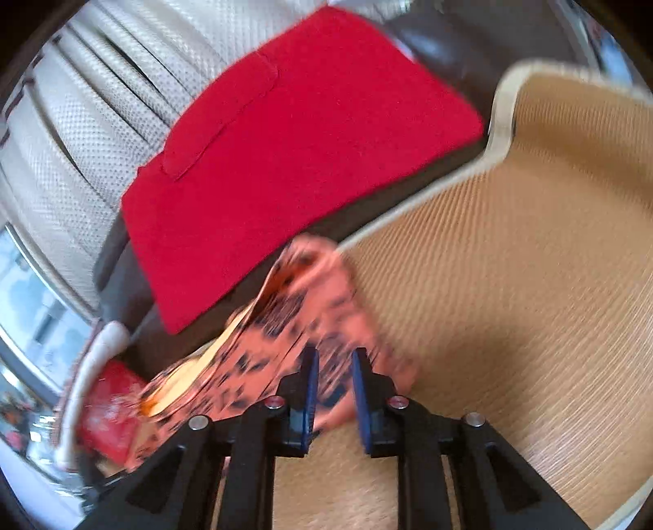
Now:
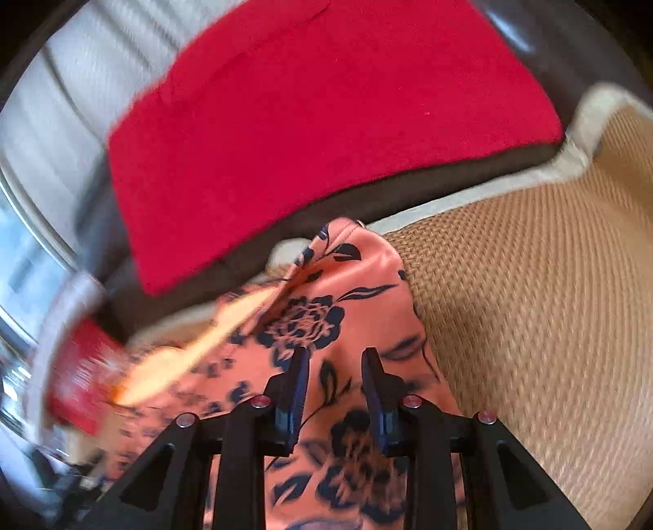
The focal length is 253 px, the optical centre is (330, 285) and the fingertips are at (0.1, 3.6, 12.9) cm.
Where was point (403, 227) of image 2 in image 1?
[357, 242]
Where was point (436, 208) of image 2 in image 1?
[380, 223]
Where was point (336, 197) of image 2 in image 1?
[307, 230]
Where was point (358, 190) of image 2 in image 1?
[322, 221]
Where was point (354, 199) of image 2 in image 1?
[322, 228]
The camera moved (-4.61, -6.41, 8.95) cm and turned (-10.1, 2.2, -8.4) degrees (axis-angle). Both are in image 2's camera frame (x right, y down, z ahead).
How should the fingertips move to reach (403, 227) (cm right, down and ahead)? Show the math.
In image 1: (357, 242)
Lens distortion: small
Without the rotation = (357, 242) rotated by (10.1, -2.2, 8.4) degrees = (358, 199)
Shift in x = 358 - 403 = -45 px
Pixels from centre = 358 - 330 = 28 px
Depth = (focal length * move right - pixels from centre * move ahead) / shift = (253 * (-4.61) - 28 * 8.95) / (-45) = (-1166.33 - 250.6) / (-45) = -1416.93 / (-45) = 31.5 cm
Right of the camera ≈ 9.5 cm
Down from the camera ≈ -7.7 cm
Offset = (right, down, depth) - fingertips = (9.5, -7.7, 31.5) - (0.1, 3.6, 12.9) = (9.4, -11.3, 18.6) cm
Between the fingers? no
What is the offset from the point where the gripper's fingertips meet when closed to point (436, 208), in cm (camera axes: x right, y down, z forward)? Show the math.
In image 1: (380, 223)
Lens distortion: too large to triangulate
Depth ≈ 30.8 cm
Right of the camera ≈ 14.2 cm
Down from the camera ≈ -10.4 cm
Offset = (right, down, depth) - fingertips = (14.2, -10.4, 30.8) - (0.1, 3.6, 12.9) = (14.1, -14.0, 17.9) cm
Between the fingers? no
